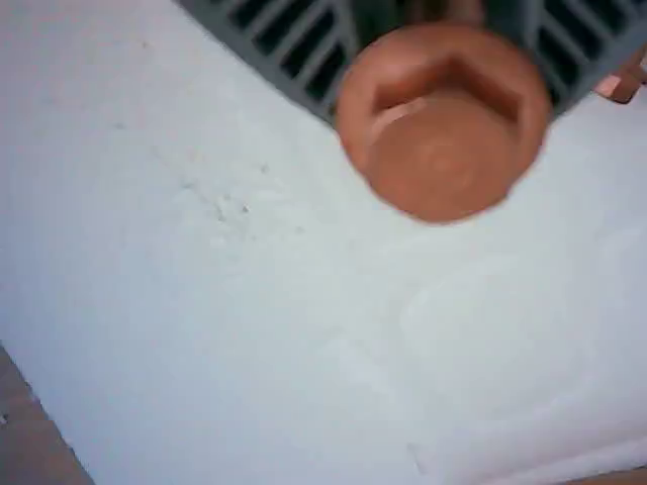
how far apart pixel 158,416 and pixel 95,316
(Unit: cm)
5.9
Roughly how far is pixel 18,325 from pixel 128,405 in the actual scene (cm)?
6.5
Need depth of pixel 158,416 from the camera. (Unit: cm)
23.0
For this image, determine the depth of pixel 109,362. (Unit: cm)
23.0
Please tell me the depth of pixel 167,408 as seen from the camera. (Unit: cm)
23.2
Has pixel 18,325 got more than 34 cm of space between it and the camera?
Nope
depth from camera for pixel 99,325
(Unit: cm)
23.3
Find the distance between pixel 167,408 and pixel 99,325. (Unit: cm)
5.4
